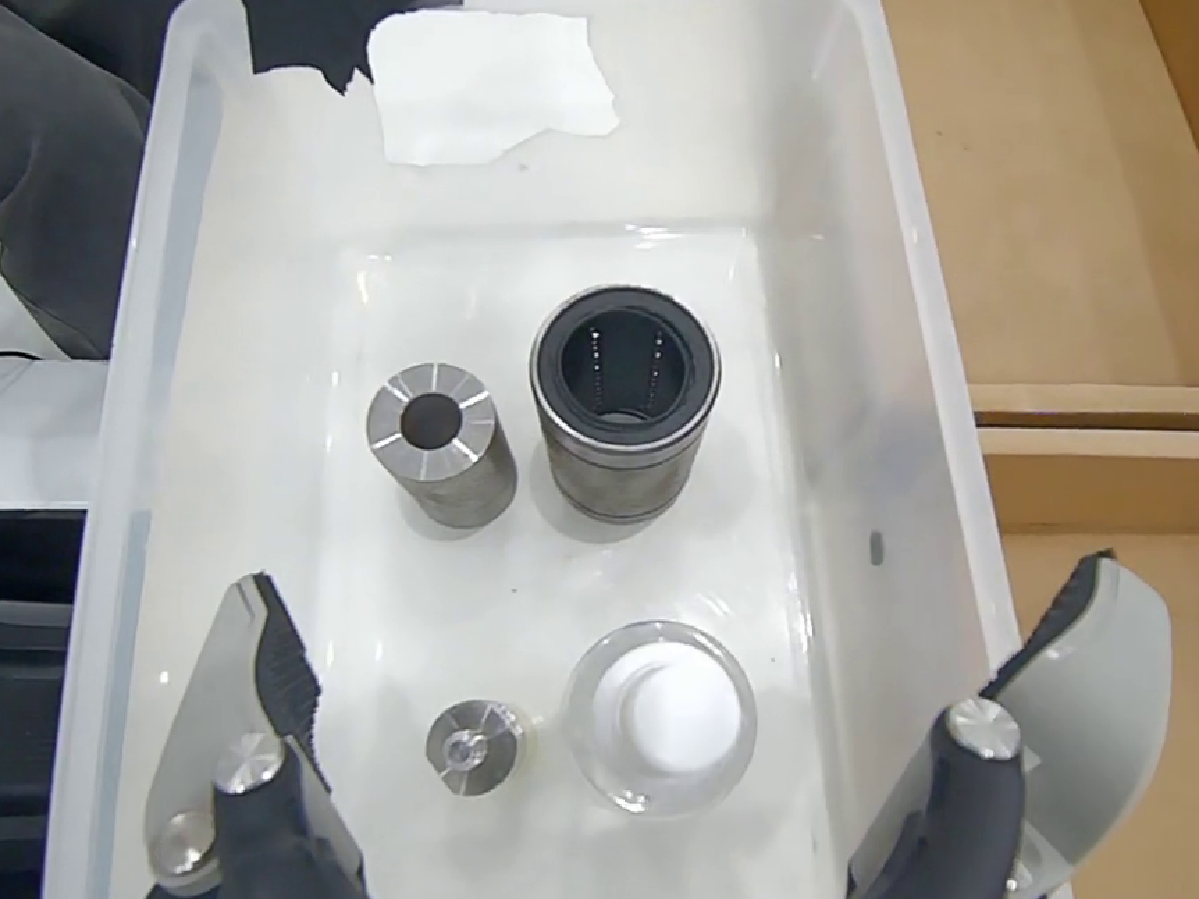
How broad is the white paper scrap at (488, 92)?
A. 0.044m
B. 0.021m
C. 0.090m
A.
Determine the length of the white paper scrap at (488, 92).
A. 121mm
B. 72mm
B.
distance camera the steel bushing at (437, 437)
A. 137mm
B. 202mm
B.
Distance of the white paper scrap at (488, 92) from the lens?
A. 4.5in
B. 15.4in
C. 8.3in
C.
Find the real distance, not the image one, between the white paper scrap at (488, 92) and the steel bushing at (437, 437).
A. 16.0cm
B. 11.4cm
B.
